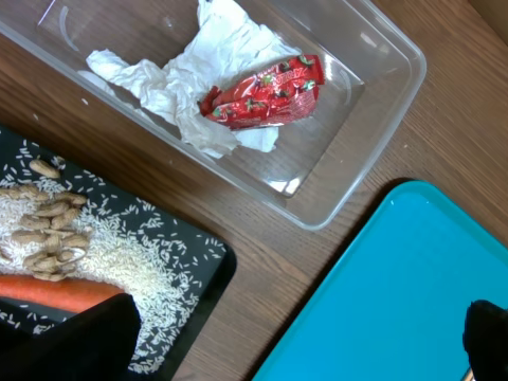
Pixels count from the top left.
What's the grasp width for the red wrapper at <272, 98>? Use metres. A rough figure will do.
roughly 0.05 metres
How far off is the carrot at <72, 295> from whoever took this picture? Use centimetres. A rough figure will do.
roughly 32 centimetres
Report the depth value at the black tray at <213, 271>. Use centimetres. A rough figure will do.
roughly 37 centimetres
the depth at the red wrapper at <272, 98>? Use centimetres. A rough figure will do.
roughly 31 centimetres
